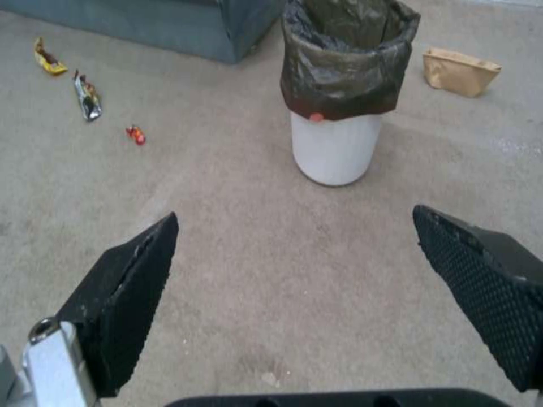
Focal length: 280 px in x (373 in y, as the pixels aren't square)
Question: Let me know the depth of the tan paper bag at (460, 70). [cm]
Answer: 83.0 cm

Question: Let me know the depth of the trash bin at (336, 90). [cm]
Answer: 49.4 cm

Question: Let me know the depth of the spot at pixel (167, 317). [cm]
Answer: 48.5 cm

Question: Let me know the depth of the spot at pixel (252, 130). [cm]
Answer: 76.9 cm

Question: Let me know the depth of the spot at pixel (195, 205). [cm]
Answer: 61.9 cm

